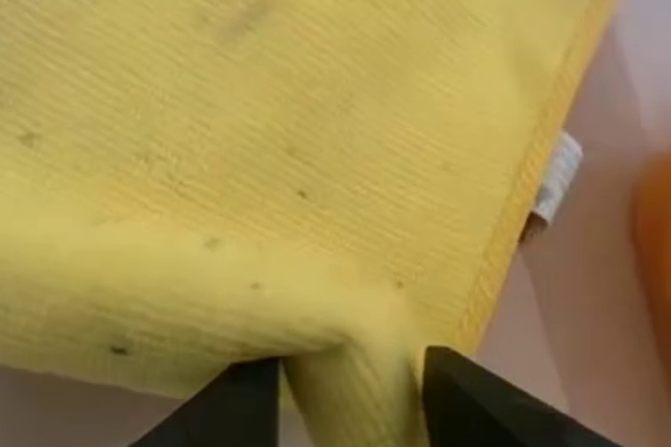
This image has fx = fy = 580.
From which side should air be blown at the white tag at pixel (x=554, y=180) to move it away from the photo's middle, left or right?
left
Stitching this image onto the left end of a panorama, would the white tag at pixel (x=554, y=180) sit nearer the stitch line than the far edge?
yes
